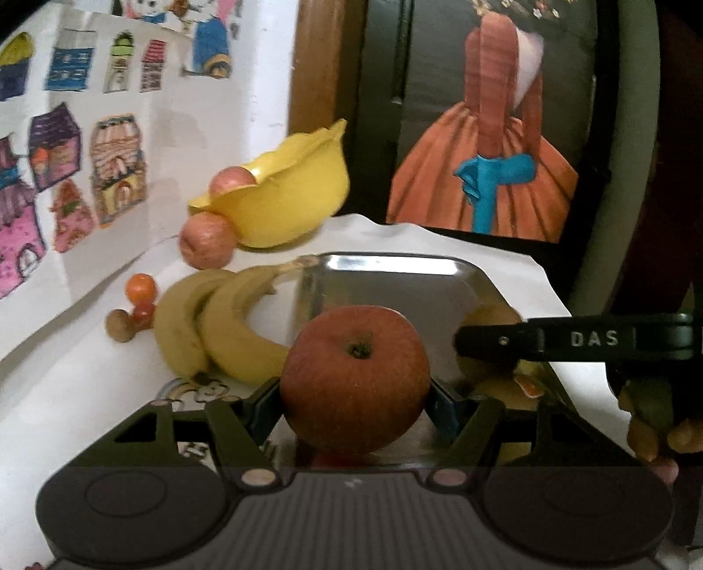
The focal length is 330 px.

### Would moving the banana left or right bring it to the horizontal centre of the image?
right

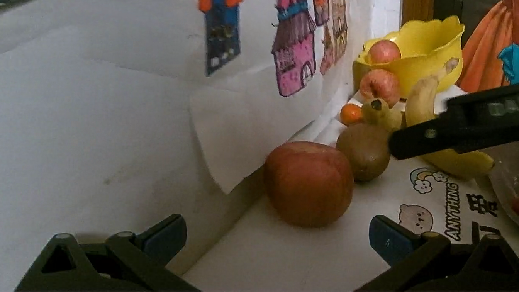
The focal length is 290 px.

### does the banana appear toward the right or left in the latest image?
right

